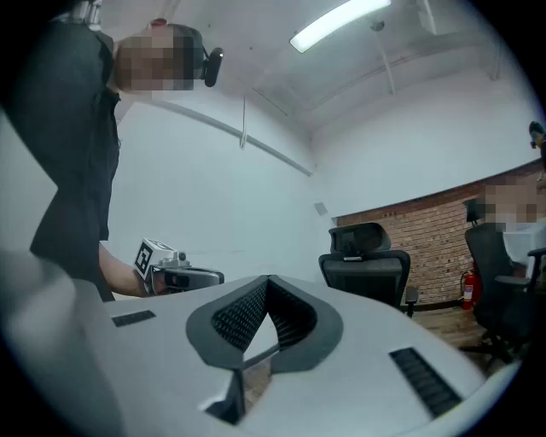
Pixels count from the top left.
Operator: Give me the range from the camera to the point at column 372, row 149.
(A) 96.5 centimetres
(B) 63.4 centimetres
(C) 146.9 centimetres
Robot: (C) 146.9 centimetres
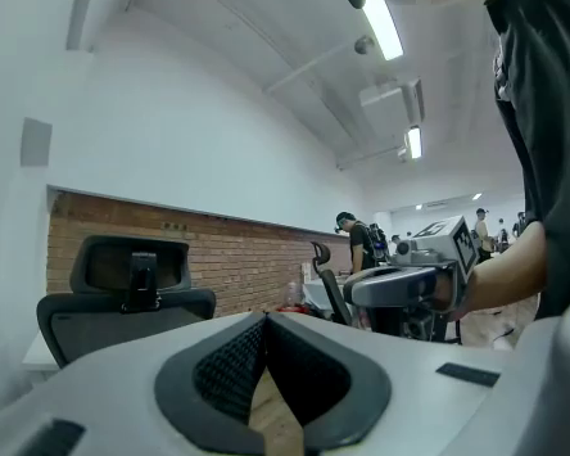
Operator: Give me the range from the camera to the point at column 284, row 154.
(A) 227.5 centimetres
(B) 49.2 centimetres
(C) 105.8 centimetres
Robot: (A) 227.5 centimetres
